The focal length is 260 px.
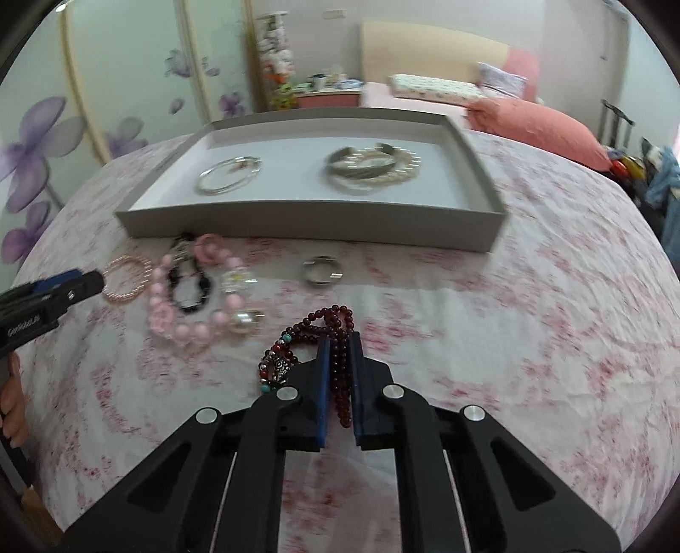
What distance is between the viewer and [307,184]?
0.220 m

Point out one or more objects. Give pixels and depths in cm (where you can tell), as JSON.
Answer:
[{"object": "small ring", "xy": [321, 269]}, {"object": "shallow grey tray", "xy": [297, 226], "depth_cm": 16.7}, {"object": "dark red bead bracelet", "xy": [335, 323]}, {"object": "flowered bedspread", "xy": [531, 264], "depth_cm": 15.4}]

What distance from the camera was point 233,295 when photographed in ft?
0.464

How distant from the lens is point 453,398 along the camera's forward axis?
0.353 feet

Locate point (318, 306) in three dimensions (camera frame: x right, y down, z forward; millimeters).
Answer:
(-11, 17, 145)

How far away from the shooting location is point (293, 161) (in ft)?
0.823

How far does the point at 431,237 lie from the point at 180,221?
0.604ft

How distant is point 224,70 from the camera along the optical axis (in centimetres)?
122.7

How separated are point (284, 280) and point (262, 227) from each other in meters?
0.043

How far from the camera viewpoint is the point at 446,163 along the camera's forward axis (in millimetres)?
241

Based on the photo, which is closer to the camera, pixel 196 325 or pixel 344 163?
pixel 196 325

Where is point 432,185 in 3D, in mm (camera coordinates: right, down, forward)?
(83, -81, 213)

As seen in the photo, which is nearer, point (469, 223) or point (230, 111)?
point (469, 223)

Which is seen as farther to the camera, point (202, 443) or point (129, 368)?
point (129, 368)

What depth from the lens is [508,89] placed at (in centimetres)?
130.9

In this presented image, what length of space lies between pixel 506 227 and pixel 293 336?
0.180m

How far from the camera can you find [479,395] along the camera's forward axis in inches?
4.20
